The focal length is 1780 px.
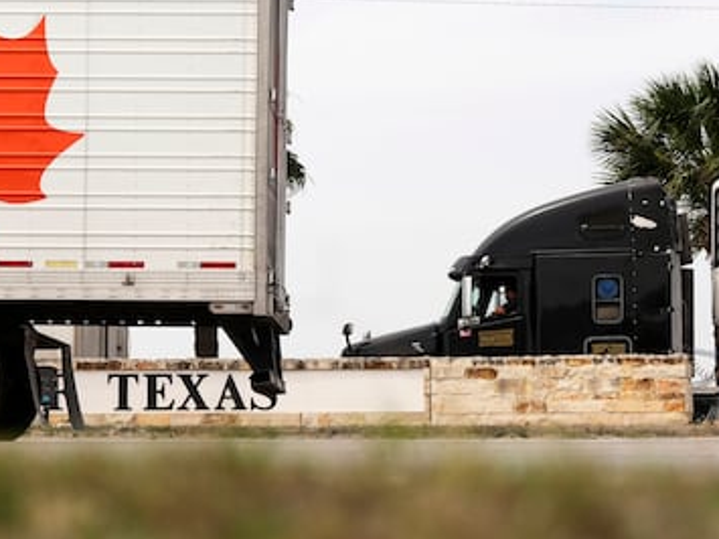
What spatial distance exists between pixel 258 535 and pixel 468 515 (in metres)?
0.48

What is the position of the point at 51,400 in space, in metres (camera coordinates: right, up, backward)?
(-2.80, -1.19, -16.13)

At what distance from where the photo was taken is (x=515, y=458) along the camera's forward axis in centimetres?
536

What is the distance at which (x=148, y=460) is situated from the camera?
542 cm

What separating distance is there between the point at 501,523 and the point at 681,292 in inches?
807

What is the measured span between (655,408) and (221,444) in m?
18.4

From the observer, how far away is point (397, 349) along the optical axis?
25845 millimetres

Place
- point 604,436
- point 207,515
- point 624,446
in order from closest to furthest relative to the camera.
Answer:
point 207,515 < point 624,446 < point 604,436

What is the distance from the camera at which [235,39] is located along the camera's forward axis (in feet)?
47.5

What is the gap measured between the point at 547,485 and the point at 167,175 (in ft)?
33.6

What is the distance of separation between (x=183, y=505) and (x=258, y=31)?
10355mm

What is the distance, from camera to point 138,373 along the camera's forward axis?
2593 cm

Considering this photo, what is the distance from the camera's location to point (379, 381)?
990 inches

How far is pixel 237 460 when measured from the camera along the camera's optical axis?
17.1 feet

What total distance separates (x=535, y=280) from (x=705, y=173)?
12.3 metres

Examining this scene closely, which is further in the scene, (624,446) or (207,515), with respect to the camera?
(624,446)

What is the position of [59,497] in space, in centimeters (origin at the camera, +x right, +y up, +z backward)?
(-77, -59, -458)

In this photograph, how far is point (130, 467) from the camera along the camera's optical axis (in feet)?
17.4

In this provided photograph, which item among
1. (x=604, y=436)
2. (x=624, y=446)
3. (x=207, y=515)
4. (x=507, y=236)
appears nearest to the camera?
(x=207, y=515)

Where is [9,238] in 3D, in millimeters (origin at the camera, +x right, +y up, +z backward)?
(-2849, 255, -14439)

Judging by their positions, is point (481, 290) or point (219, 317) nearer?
point (219, 317)

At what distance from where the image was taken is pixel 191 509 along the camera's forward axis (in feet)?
14.2

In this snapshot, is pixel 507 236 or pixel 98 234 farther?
pixel 507 236
